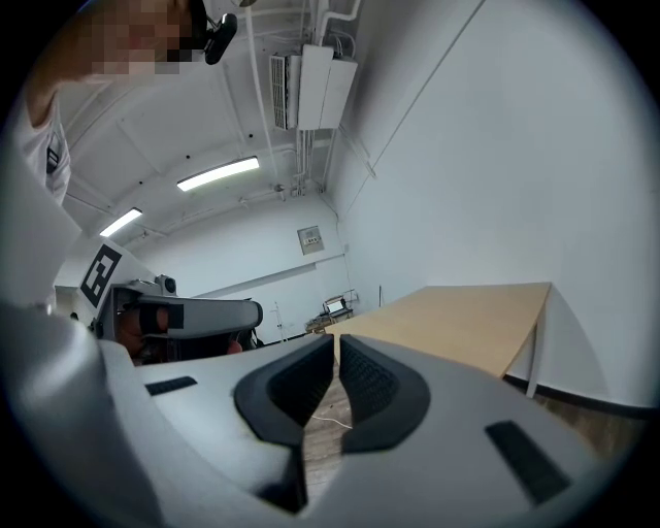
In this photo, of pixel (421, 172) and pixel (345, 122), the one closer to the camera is pixel (421, 172).
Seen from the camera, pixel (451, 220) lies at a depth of 0.9 m.
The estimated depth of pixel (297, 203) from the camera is 3.2 m.
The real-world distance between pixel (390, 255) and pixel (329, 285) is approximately 1.7 m.
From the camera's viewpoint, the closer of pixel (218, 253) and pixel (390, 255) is pixel (390, 255).
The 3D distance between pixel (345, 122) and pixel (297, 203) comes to 1.9 m.
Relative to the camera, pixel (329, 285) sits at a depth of 3.2 m.
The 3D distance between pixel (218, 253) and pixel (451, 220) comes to 3.8 m.
